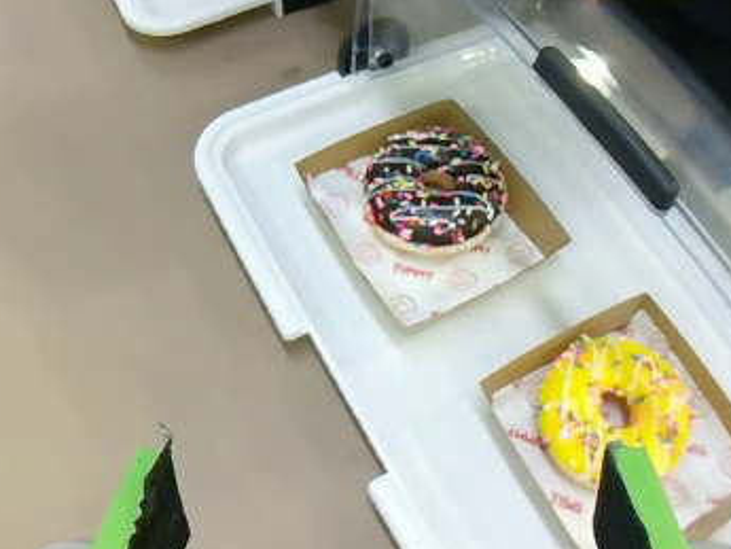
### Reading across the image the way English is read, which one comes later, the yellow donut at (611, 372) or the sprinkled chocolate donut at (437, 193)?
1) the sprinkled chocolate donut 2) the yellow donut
2)

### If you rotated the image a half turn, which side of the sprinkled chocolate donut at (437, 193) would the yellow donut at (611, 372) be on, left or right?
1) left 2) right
1)

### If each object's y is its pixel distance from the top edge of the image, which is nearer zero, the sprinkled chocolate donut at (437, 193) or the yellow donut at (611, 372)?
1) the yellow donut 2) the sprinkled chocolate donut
2)

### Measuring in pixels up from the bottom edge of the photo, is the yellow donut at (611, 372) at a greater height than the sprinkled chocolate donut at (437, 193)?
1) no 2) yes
1)

